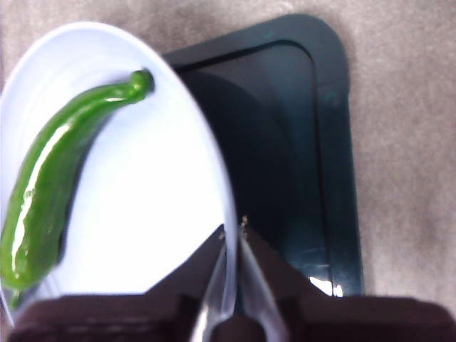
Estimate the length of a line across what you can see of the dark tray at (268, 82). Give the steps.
Real span ≈ 12.3 cm
Edges: (243, 29), (362, 287)
Apparent span = √((362 - 243)² + (287 - 29)²) = 284 px
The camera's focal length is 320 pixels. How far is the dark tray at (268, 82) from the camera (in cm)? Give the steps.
Distance from the camera = focal length · real span / apparent span = 320 · 12.3 / 284 = 13.9 cm
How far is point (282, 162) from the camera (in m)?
0.15
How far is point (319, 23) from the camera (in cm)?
13.3
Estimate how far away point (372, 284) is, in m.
0.13
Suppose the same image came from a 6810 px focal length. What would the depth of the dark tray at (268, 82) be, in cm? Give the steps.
Distance from the camera = focal length · real span / apparent span = 6810 · 12.3 / 284 = 294.9 cm
